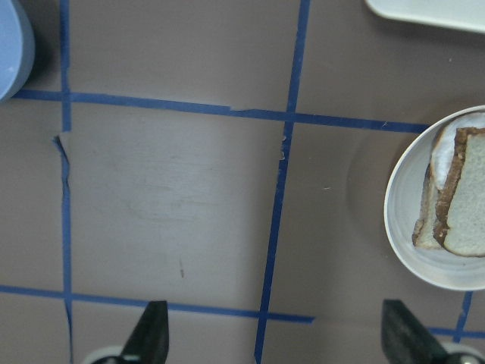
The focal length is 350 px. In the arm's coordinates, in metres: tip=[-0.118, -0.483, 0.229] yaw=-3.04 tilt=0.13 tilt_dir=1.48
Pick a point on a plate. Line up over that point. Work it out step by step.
Plate: pixel (445, 269)
Spot straight below the gripper: (260, 184)
Error right in the image ≈ 0.215 m
Error up in the image ≈ -0.100 m
Image right, in the arm's axes = (cos(yaw), sin(yaw)) = (cos(-3.04), sin(-3.04)) = (-0.995, -0.101)
Image up, in the arm's axes = (-sin(yaw), cos(yaw)) = (0.101, -0.995)
Move = error right × image right + error up × image up = 0.215 × (-0.995, -0.101) + (-0.100) × (0.101, -0.995) = (-0.224, 0.078) m
New position = tip + move = (-0.118, -0.483) + (-0.224, 0.078) = (-0.342, -0.405) m
Distance to move = √((-0.224)² + 0.078²) = 0.237 m
Lined up already (within 0.02 m)? 0.237 ≥ 0.02, so no
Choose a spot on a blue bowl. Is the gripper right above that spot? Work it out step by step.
Blue bowl: pixel (17, 45)
Spot straight below the gripper: (260, 184)
Error right in the image ≈ -0.254 m
Error up in the image ≈ 0.153 m
Image right, in the arm's axes = (cos(yaw), sin(yaw)) = (cos(-3.04), sin(-3.04)) = (-0.995, -0.101)
Image up, in the arm's axes = (-sin(yaw), cos(yaw)) = (0.101, -0.995)
Move = error right × image right + error up × image up = -0.254 × (-0.995, -0.101) + 0.153 × (0.101, -0.995) = (0.268, -0.127) m
New position = tip + move = (-0.118, -0.483) + (0.268, -0.127) = (0.150, -0.610) m
Distance to move = √(0.268² + (-0.127)²) = 0.297 m
Lined up (within 0.02 m)? 0.297 ≥ 0.02, so no
